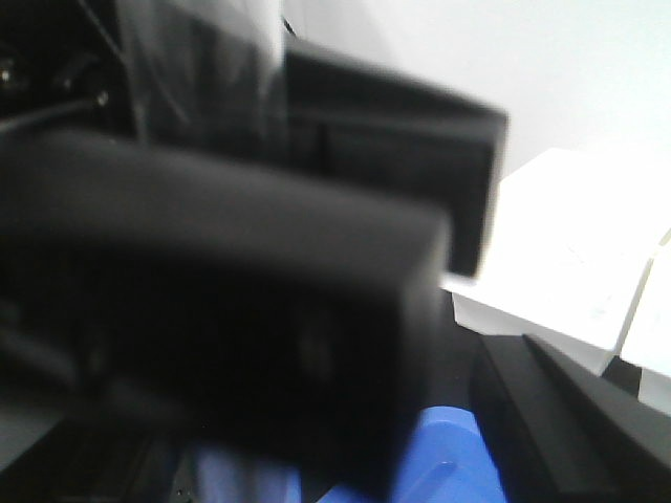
Q1. camera to the point at (165, 446) longer than camera to the point at (190, 387)? (yes/no)
A1. Yes.

Q2. Is the point at (540, 423) or the point at (524, 324) the nearer one?
A2. point at (540, 423)

Q3. How far back from the lens is the point at (230, 144) in centimetres? Number only.
A3. 8.4

Q4. Distance from the point at (460, 110) to the point at (488, 409) in centimetres? Number only.
A4. 5.4

